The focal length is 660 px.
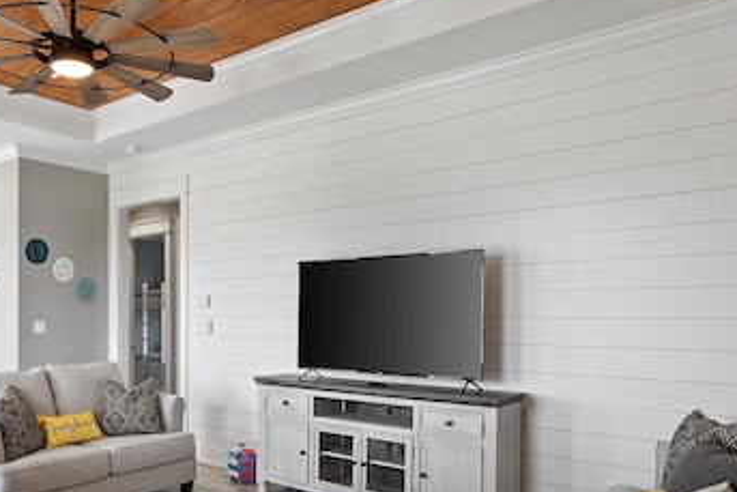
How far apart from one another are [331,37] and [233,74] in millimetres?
839

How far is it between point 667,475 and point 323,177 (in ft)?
9.58

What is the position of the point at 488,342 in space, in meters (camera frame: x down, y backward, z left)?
(0.60, -4.17, -0.70)

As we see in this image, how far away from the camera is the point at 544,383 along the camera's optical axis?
3.98 m

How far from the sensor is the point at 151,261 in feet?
21.3

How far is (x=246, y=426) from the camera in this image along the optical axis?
5177mm

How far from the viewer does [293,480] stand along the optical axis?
436 cm

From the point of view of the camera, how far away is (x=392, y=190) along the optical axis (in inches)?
183

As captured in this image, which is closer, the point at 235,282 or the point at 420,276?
the point at 420,276

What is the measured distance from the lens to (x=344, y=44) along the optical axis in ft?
13.6

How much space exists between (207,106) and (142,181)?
65.6 inches

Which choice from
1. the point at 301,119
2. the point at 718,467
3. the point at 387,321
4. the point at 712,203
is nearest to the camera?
the point at 718,467

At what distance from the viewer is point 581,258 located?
396 cm

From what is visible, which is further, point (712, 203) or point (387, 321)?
point (387, 321)

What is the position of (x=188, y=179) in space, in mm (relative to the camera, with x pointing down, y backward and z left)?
(-585, -5727, 1595)

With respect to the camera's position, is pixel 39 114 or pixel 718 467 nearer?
pixel 718 467

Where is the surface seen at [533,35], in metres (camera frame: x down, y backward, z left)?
(-1.10, -3.92, -0.84)

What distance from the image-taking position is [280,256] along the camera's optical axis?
510 cm

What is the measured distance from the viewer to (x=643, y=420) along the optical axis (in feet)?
12.2

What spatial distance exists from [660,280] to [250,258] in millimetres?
2865

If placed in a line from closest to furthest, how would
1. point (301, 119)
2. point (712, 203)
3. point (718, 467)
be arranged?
point (718, 467) → point (712, 203) → point (301, 119)

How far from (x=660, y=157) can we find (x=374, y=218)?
1696 millimetres

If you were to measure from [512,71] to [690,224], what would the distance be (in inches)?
51.6
